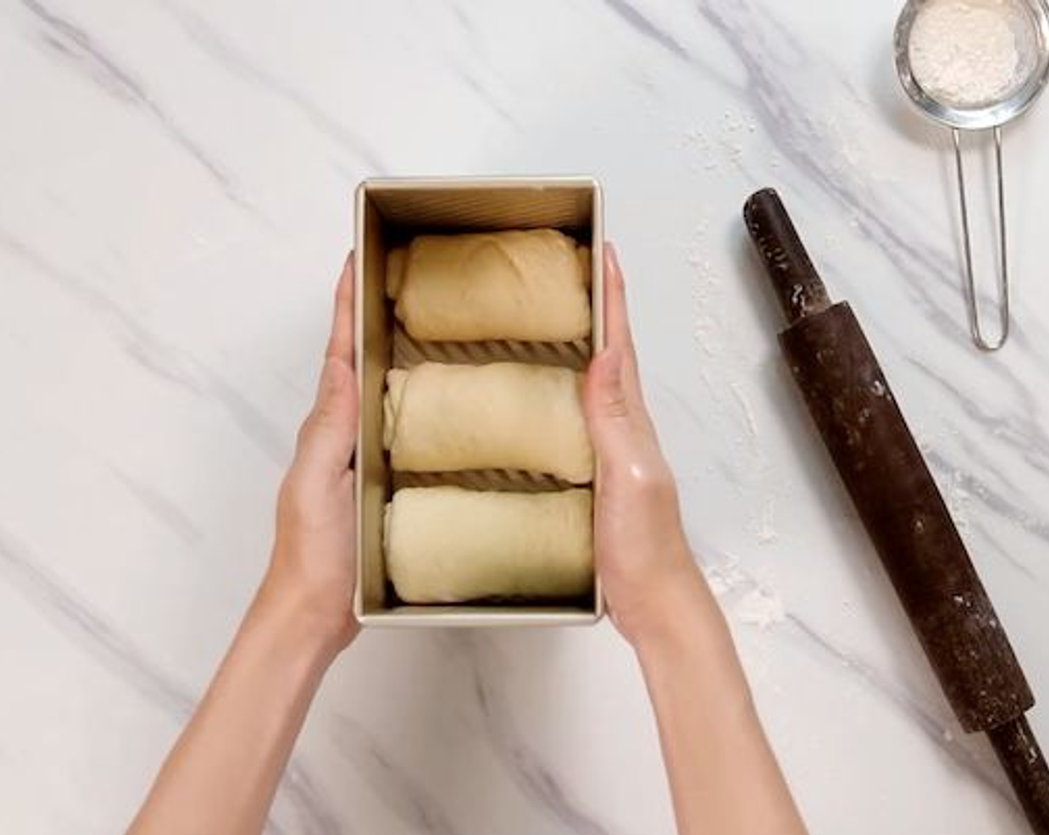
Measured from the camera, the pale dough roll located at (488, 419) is 3.5ft away.
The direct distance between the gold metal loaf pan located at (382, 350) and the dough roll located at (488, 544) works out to 0.4ft.
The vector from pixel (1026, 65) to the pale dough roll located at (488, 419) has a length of 1.3ft.
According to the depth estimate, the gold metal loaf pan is 3.6ft from the camera.
